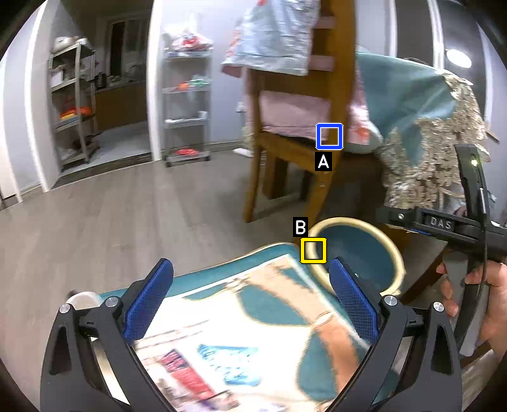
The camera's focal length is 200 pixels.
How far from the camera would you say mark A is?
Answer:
Mark A sits about 42.5 cm away.
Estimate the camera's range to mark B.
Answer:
It's about 40.4 cm away.
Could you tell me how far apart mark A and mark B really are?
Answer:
~27.1 cm
